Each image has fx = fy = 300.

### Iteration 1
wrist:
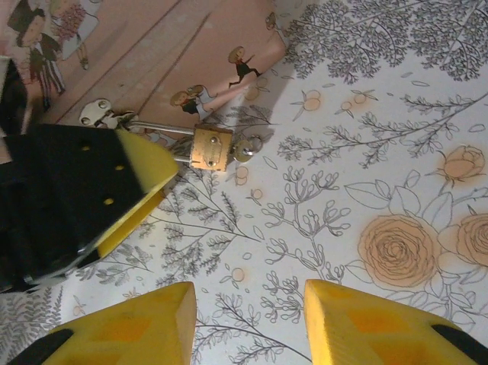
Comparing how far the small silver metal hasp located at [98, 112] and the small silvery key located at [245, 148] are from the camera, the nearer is the small silver metal hasp.
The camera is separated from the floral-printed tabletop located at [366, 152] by 177 mm.
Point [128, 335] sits 66 mm from the camera.

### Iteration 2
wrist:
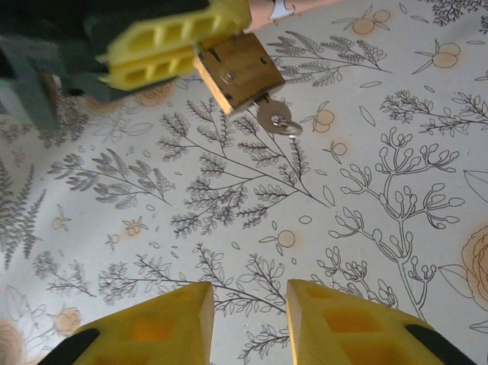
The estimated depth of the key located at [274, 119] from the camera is 122 mm.

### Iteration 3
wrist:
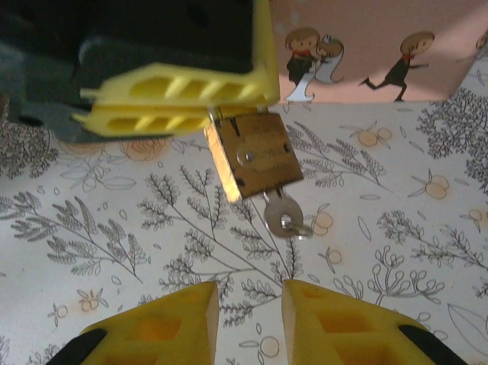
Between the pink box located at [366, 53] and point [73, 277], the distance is 184 mm.
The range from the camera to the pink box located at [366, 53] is 126 mm.
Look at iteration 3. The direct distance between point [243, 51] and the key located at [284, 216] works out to 52 mm.

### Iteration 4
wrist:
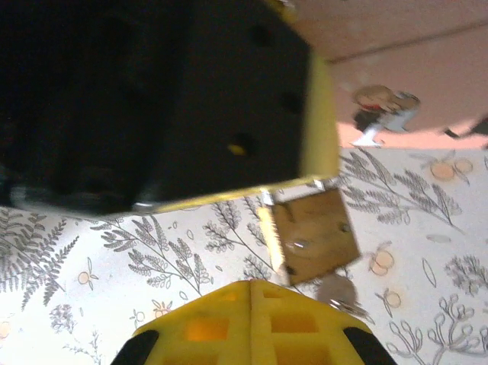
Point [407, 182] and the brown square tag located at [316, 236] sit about 105 mm from each other.
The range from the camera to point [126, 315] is 184 mm.
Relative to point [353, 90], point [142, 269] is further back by 81 mm.
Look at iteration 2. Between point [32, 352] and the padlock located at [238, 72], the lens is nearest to the padlock located at [238, 72].
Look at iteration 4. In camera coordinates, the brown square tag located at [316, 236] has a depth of 92 mm.
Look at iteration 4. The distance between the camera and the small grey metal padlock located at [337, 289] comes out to 96 mm.
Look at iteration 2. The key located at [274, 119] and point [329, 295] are 71 mm apart.
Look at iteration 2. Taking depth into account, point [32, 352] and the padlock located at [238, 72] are 210 mm apart.
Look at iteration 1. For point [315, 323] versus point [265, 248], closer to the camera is point [315, 323].
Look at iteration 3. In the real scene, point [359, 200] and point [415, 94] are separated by 61 mm, point to point.
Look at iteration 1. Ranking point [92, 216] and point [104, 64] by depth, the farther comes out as point [104, 64].
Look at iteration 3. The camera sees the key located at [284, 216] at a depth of 97 mm.
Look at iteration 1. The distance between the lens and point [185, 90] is 197 mm.
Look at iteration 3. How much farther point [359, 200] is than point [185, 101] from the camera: 86 mm.
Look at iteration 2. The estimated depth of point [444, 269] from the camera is 129 mm.
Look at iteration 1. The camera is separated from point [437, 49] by 171 mm.
